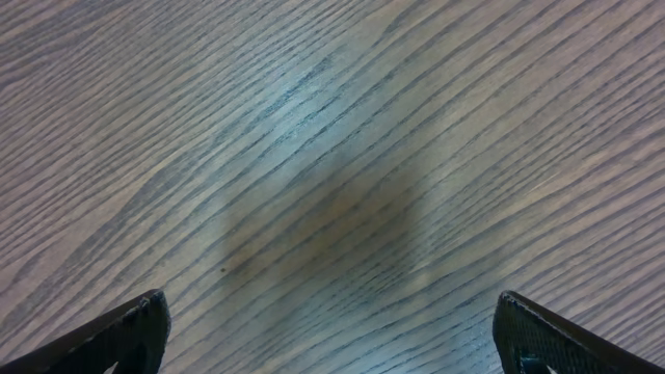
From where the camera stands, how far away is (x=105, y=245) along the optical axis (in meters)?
0.179

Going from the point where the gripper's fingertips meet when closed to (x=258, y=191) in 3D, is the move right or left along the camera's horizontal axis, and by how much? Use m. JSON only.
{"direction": "left", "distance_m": 0.037}

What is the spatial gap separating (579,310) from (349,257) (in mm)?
127

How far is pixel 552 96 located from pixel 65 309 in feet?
0.926

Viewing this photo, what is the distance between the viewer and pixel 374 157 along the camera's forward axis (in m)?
0.175

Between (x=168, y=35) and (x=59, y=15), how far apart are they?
5.7 cm

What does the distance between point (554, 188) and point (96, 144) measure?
0.242 metres

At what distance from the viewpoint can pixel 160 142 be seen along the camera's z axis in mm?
176

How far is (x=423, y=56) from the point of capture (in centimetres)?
17.2

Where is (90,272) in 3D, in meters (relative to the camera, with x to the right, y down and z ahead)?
(-0.129, 0.047, 0.180)

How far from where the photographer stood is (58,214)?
178 millimetres

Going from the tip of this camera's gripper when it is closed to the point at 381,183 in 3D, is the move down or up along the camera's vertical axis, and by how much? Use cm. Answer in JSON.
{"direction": "up", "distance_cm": 3.6}

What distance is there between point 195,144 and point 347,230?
91 millimetres

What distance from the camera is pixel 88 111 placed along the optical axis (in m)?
0.175

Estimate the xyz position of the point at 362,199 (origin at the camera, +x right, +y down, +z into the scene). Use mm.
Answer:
(17, 7, 177)

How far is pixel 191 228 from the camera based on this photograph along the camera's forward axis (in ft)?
0.585

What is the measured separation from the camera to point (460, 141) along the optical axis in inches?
6.86

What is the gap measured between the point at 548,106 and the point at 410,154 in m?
0.075

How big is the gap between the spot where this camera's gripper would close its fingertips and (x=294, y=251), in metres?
0.086

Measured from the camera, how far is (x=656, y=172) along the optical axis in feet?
0.572

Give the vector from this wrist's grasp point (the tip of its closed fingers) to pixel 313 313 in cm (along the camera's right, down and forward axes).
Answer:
(-0.9, 3.4, 8.6)

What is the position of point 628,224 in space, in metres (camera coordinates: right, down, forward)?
(0.158, 0.021, 0.176)
